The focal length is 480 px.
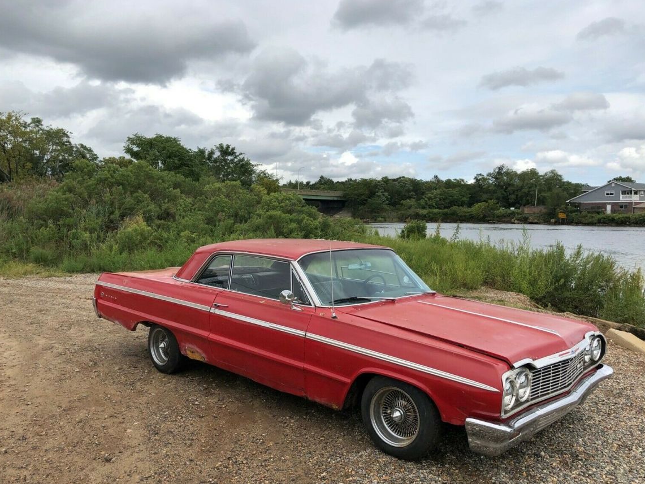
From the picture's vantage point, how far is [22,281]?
11663mm

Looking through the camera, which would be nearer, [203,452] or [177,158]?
[203,452]

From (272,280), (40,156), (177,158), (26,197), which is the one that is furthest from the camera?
(40,156)

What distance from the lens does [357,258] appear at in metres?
4.50

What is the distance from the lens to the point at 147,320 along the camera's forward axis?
517cm

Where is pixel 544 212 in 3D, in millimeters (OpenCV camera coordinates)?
(23166, -3030, 50370)

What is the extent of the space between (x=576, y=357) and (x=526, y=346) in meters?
0.62

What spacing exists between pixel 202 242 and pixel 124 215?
15.1 feet

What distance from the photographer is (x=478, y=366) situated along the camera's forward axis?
291 centimetres

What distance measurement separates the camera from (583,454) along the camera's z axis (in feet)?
11.3

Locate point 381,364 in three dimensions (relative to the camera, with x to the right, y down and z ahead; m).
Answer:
(0.40, 0.83, 3.26)

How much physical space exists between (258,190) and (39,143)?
33119 millimetres

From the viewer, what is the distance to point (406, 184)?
162 ft

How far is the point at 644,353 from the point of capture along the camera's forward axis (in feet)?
20.7

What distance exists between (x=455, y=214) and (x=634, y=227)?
17.2 metres

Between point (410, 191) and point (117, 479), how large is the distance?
45.9m

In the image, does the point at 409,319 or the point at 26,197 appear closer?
the point at 409,319

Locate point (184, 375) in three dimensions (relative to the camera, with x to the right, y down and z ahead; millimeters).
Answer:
(-1487, 1436, 5127)

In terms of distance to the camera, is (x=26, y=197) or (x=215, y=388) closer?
(x=215, y=388)

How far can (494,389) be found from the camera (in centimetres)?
281

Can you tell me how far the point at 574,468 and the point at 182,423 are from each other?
2955 millimetres

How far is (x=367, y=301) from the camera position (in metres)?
4.01

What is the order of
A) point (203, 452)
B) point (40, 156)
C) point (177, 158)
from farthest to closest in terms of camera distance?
point (40, 156) → point (177, 158) → point (203, 452)
